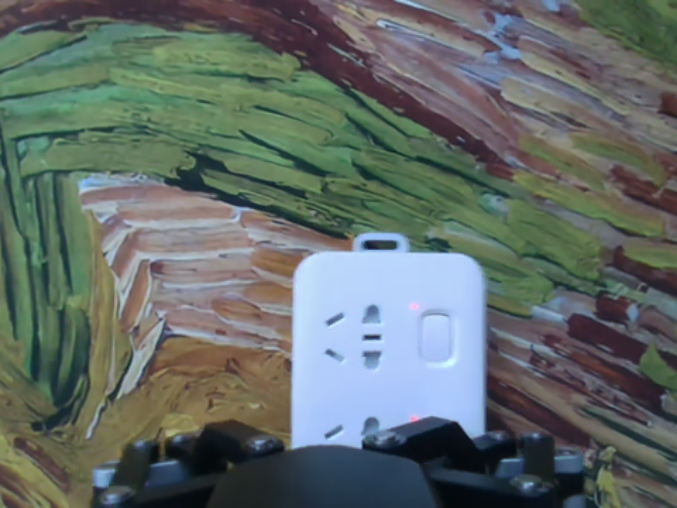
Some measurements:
Operator: what depth is the spot at pixel (567,21) at
Round it.
Robot: 11 inches.
Operator: In this photo, does the spot at pixel (296,134) lie less than 8 inches from the point the shot was taken from? Answer yes or no.
Robot: No.
Operator: distance from the spot at pixel (366,416) to the spot at pixel (122,71)? Round it.
Robot: 7 inches.
Operator: Need depth of the spot at pixel (122,71) from the camera. Round it.
Robot: 11 inches.
